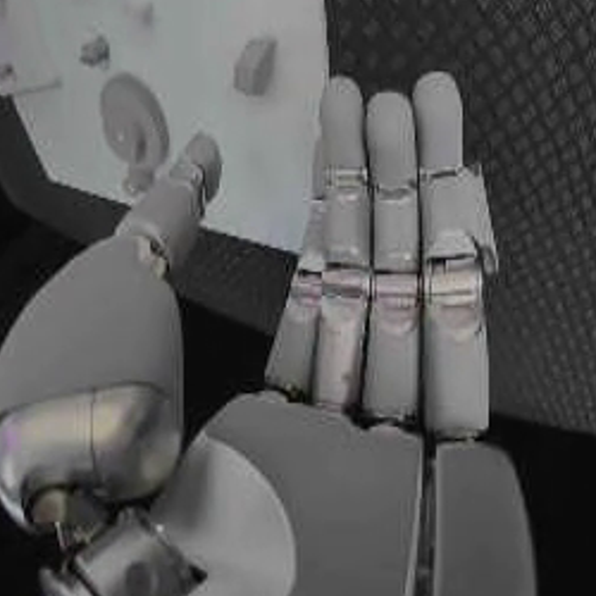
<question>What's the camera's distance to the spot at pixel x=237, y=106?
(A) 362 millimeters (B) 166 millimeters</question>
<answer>(B) 166 millimeters</answer>
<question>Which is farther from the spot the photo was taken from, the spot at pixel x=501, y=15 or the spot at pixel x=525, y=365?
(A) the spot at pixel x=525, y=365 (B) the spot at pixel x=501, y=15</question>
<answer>(A) the spot at pixel x=525, y=365</answer>
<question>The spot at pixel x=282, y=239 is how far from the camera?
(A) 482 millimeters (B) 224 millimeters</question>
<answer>(B) 224 millimeters</answer>
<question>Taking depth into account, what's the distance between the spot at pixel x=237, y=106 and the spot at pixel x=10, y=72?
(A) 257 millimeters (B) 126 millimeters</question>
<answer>(A) 257 millimeters</answer>
